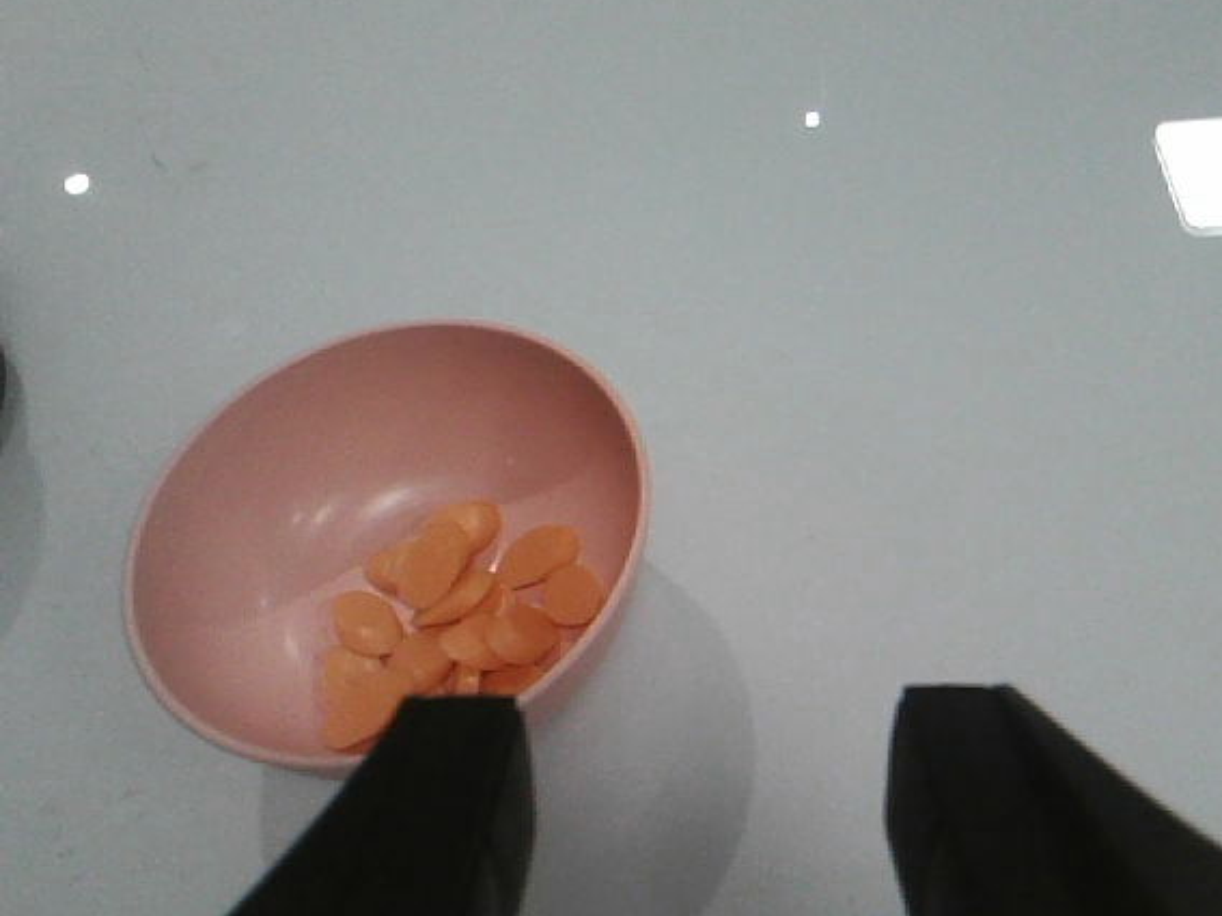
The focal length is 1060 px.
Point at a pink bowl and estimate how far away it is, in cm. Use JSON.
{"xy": [404, 419], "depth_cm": 32.6}
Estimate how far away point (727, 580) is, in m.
0.319
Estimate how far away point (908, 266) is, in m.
0.390
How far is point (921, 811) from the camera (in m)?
0.100
